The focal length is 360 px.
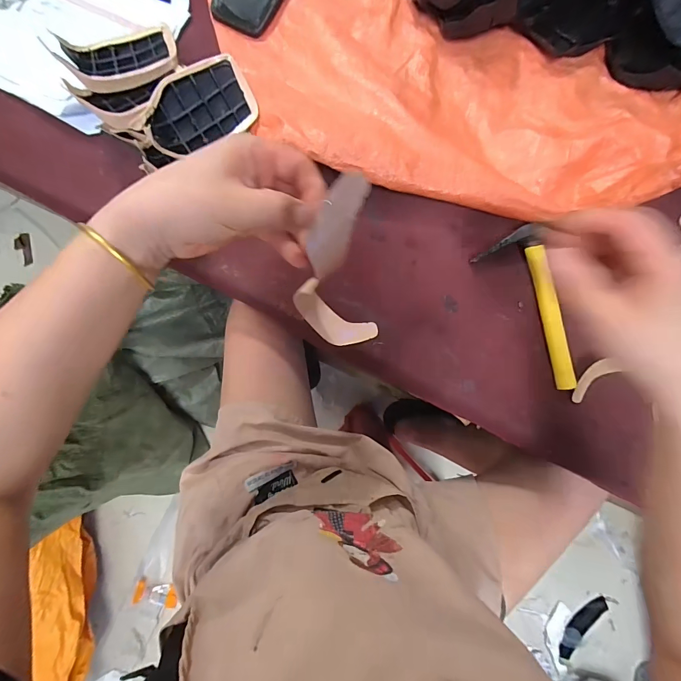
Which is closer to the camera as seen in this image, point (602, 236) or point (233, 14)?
point (602, 236)

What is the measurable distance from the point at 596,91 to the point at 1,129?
2.447 ft

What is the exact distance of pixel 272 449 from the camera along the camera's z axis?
46.7 cm

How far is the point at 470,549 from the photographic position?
1.443ft

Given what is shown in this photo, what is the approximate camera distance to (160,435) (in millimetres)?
800

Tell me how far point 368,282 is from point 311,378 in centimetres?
54.3

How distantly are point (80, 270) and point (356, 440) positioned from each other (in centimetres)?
40.5

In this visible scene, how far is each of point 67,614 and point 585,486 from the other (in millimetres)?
1156

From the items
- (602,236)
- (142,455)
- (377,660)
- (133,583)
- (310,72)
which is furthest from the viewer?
(133,583)

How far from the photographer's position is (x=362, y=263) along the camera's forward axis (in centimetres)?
45.0

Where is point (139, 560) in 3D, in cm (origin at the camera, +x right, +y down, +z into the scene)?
(-59.1, 64.6, 106.7)

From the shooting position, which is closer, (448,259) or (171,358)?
(448,259)

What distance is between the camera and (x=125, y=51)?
428 mm

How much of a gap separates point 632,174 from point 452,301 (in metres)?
0.241

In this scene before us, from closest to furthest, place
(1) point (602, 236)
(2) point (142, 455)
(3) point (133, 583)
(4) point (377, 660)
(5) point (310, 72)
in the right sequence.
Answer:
(4) point (377, 660), (1) point (602, 236), (5) point (310, 72), (2) point (142, 455), (3) point (133, 583)

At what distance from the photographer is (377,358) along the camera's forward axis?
1.433 feet

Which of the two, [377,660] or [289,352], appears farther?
[289,352]

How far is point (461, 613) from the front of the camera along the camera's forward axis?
0.236 m

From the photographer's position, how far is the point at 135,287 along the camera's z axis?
0.247 m

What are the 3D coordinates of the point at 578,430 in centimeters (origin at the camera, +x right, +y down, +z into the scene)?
(28.5, 10.7, 43.3)

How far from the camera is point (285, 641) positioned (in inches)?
7.33

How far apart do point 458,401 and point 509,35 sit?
18.54 inches

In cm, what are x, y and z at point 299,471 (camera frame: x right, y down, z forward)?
(-5.4, 17.5, 48.5)
